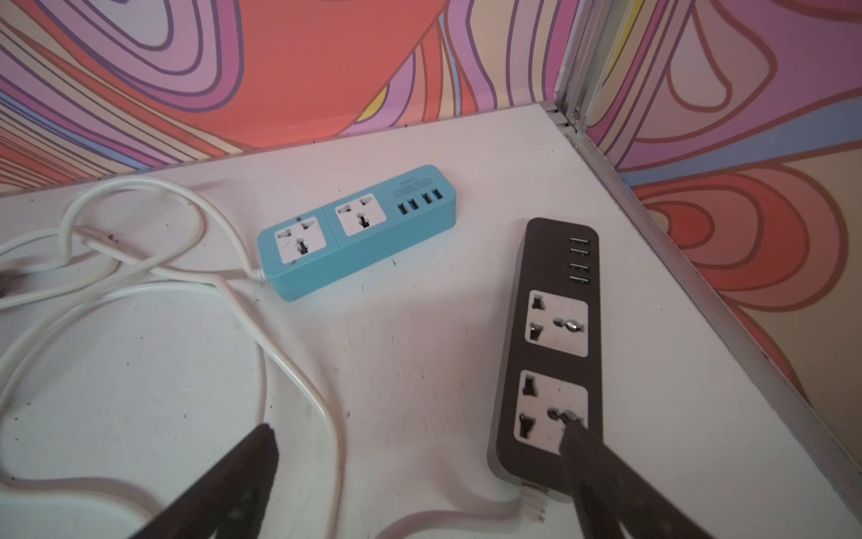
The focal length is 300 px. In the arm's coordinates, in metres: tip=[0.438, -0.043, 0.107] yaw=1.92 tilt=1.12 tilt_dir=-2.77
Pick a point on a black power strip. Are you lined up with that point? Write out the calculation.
Black power strip: pixel (550, 346)
Where the gripper would land, going straight down: (425, 476)
Gap right in the image ≈ 0.078 m
Gap up in the image ≈ 0.061 m
Image right, in the arm's axes = (cos(yaw), sin(yaw)) = (cos(1.92), sin(1.92)) = (-0.342, 0.940)
Image up, in the arm's axes = (-sin(yaw), cos(yaw)) = (-0.940, -0.342)
Move = gap right × image right + gap up × image up = 0.078 × (-0.342, 0.940) + 0.061 × (-0.940, -0.342) = (-0.084, 0.052) m
Target = tip + move = (0.438, -0.043) + (-0.084, 0.052) = (0.354, 0.009) m
Distance to move = √((-0.084)² + 0.052²) = 0.099 m
Lined up (within 0.02 m)? 0.099 ≥ 0.02, so no
